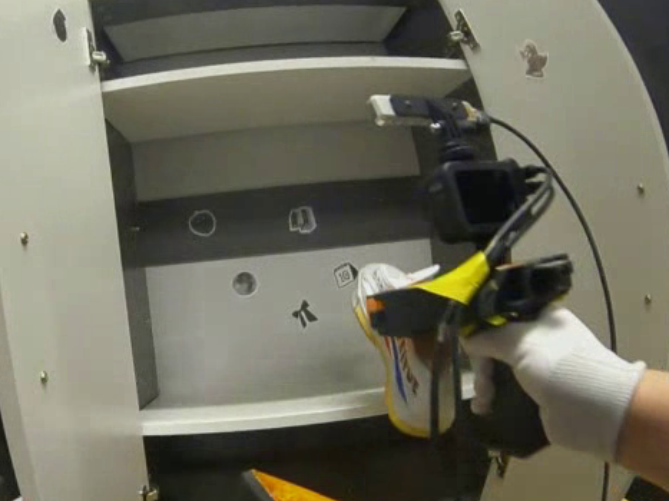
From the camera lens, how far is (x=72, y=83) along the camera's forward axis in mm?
346

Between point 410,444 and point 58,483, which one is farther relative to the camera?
point 410,444

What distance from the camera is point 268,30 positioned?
66.6 centimetres

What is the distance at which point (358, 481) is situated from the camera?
2.024 ft

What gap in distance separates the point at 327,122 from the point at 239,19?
0.224 meters

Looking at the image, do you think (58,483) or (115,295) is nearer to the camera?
(58,483)

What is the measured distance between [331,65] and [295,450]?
26.02 inches

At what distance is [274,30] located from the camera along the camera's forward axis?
66.8 centimetres

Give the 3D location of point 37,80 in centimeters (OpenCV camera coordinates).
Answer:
(-20.1, -15.1, 26.5)

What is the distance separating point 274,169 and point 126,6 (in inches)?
13.51

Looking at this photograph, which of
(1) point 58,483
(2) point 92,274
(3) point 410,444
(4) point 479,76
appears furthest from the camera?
(3) point 410,444

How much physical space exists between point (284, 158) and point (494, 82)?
1.140ft

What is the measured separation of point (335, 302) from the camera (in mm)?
692

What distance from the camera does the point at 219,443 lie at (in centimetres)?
69.1

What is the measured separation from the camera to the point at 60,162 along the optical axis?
296 mm

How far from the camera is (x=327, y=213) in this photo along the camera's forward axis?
0.703 meters

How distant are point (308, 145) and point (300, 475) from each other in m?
0.574

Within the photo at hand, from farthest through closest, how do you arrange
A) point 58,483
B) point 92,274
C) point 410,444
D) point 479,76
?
point 410,444
point 479,76
point 92,274
point 58,483

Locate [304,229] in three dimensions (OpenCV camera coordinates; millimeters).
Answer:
(-45, -35, 693)

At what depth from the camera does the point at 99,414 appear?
0.309 m

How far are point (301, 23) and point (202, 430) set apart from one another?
671 mm

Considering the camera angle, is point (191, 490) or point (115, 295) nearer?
point (115, 295)

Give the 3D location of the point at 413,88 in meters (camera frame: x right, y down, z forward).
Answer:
(0.129, -0.247, 0.602)
